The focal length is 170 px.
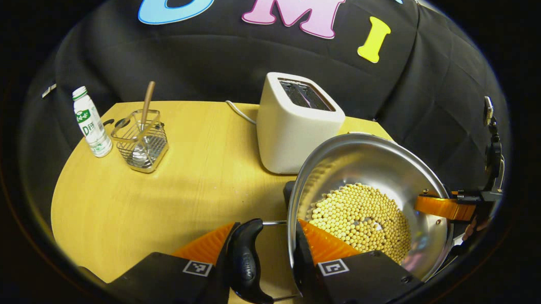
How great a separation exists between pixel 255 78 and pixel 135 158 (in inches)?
19.81

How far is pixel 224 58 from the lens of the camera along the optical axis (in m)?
0.477

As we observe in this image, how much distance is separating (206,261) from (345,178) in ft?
0.699

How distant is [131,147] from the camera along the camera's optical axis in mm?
243

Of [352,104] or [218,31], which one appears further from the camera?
[352,104]

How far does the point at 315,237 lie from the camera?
0.104 meters

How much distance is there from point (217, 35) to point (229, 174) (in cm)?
50.8

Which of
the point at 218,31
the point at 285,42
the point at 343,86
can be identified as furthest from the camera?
the point at 343,86

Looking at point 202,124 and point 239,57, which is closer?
point 202,124

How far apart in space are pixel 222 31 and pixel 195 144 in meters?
0.439

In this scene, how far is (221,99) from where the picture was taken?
1.965 feet

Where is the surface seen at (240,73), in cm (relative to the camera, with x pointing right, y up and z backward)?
(-10.8, 32.6, -53.6)

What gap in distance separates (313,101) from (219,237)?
0.286 meters

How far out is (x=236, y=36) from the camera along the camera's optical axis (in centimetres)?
41.8

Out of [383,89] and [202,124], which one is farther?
[383,89]

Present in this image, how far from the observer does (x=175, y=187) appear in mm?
259

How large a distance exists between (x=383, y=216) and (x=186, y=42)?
72.4 centimetres

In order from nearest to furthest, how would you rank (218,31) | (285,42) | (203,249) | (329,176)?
(203,249), (329,176), (218,31), (285,42)

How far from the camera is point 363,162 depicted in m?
0.218

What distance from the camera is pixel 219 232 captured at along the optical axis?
0.371ft

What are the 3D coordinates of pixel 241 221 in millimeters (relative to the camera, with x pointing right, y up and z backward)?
(-46, -127, -242)

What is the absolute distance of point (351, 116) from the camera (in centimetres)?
79.9

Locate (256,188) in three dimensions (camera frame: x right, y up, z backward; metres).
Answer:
(-0.025, -0.076, -0.298)
